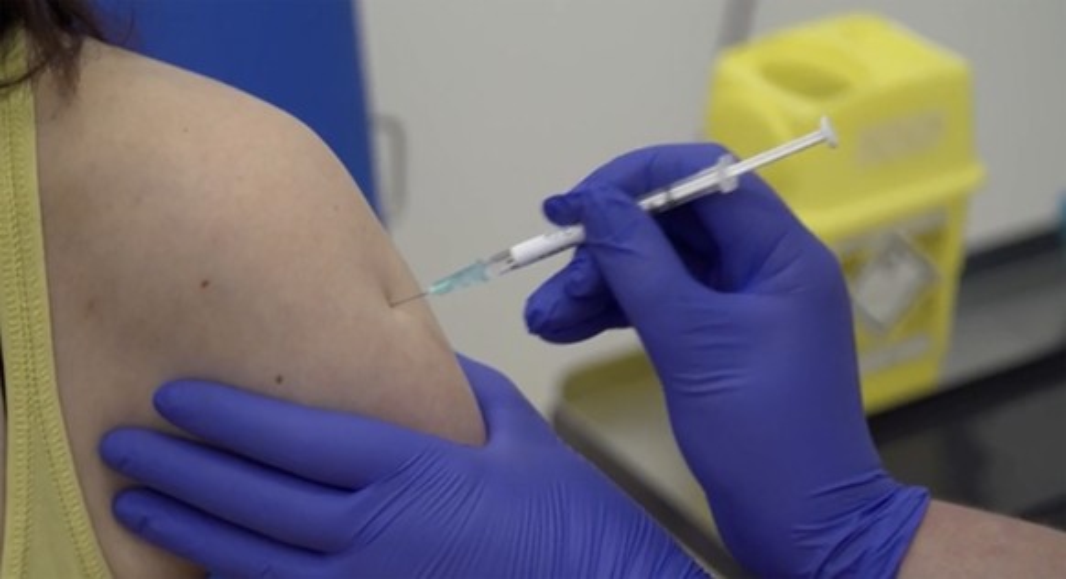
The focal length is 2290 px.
Longest side of the syringe at pixel <649, 202> — how long? 6.1 inches
Camera distance of the yellow sharps container at pixel <867, 176>? 40.3 inches
